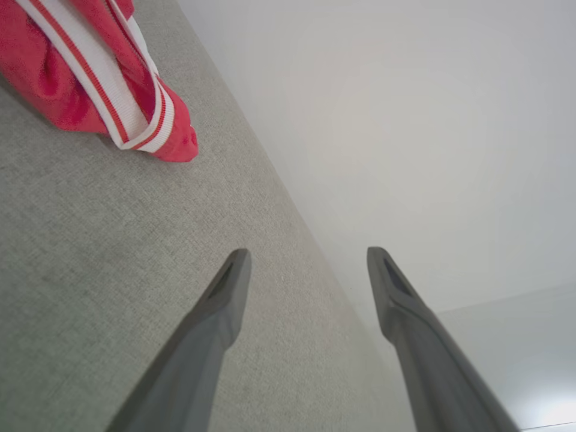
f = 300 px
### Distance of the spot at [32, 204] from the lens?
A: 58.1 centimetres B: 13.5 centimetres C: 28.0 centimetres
B

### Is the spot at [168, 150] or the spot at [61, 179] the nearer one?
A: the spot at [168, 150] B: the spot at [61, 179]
B

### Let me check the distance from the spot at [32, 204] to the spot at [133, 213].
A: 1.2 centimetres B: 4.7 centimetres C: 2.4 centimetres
B

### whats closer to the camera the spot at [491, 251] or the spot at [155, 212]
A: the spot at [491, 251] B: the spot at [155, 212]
B

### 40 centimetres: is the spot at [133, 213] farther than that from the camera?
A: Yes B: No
B

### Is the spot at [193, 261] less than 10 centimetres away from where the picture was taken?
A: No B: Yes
A

